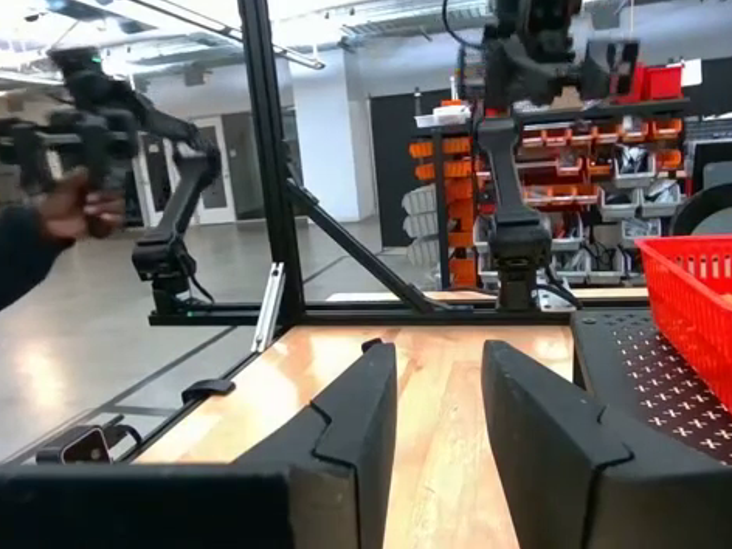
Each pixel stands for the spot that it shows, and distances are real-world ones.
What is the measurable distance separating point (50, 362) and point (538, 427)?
3778 mm

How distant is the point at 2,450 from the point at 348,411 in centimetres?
277.1

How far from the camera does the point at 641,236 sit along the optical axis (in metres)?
2.06

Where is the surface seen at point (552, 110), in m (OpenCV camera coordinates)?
(0.802, -0.700, 2.111)

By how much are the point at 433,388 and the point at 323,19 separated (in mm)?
5069

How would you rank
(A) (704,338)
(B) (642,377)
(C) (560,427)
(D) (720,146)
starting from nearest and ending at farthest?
(C) (560,427) < (A) (704,338) < (B) (642,377) < (D) (720,146)

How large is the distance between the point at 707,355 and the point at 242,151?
205.79 inches

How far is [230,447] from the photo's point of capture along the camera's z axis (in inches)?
19.33

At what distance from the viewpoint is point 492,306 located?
2.575 feet

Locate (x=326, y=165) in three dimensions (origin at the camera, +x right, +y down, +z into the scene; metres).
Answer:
(-0.406, -1.146, 5.299)

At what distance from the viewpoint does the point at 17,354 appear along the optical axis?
11.239 feet

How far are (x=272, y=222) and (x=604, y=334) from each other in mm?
576

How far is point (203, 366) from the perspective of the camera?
2912 mm

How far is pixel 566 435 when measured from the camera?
64mm

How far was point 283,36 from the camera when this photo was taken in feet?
16.41

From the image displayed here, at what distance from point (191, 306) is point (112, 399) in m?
2.04

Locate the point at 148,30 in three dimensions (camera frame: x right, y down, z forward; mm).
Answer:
(-2042, -2297, 4795)

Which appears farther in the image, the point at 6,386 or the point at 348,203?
the point at 348,203

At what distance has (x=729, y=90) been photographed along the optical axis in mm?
3547

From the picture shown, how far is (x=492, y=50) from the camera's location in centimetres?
49.6

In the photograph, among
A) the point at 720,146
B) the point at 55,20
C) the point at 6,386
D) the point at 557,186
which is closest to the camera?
the point at 720,146

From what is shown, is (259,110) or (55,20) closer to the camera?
(259,110)

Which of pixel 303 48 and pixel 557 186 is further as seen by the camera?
pixel 303 48
